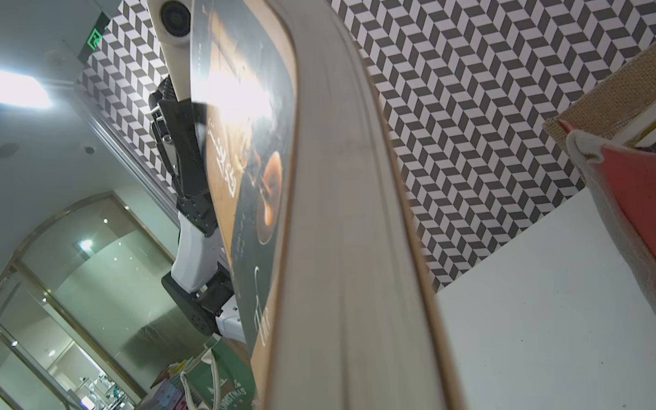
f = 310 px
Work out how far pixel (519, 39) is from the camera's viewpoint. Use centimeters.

Roughly 57.1cm.

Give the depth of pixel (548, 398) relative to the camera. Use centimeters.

Roughly 34.5cm.

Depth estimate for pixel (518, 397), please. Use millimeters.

Roughly 369mm.

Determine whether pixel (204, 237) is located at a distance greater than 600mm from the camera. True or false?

False.

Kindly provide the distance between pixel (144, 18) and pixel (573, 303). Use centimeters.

Roughly 86.6cm.

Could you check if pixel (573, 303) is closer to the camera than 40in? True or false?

True.

